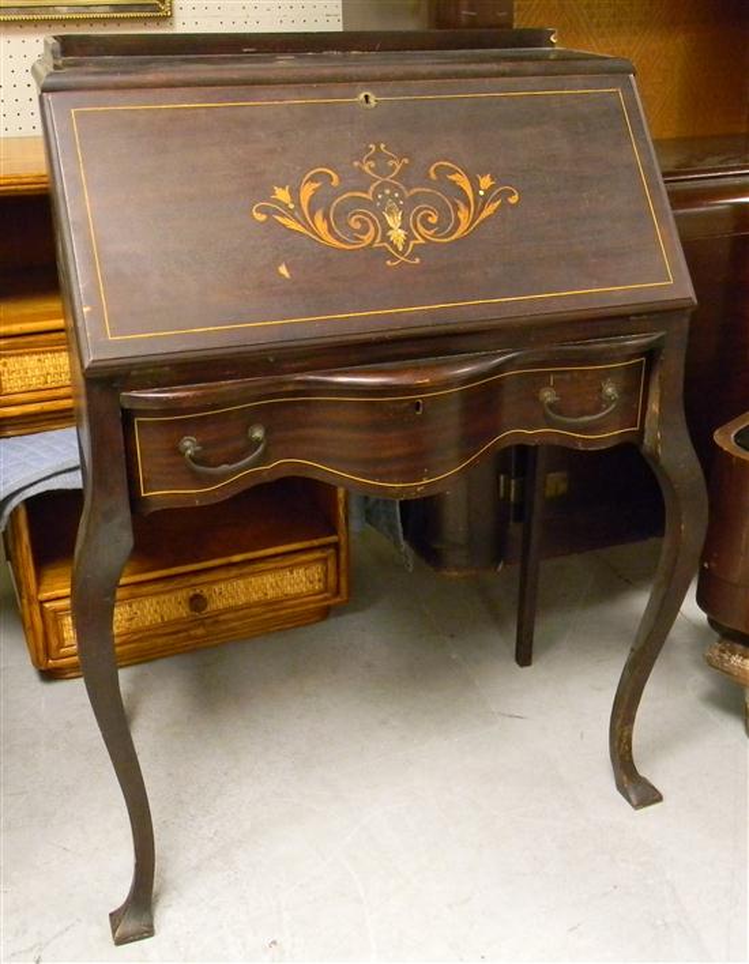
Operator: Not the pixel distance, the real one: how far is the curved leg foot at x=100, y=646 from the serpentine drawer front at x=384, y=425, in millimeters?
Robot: 433 mm
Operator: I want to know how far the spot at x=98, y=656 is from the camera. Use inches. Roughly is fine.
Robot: 75 in
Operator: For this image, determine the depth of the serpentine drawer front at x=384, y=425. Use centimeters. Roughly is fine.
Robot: 189 cm
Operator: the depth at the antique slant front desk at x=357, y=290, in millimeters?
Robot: 1857 mm
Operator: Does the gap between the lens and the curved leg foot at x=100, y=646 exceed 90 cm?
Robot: yes
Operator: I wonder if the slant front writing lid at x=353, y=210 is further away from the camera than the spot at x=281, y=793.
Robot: no
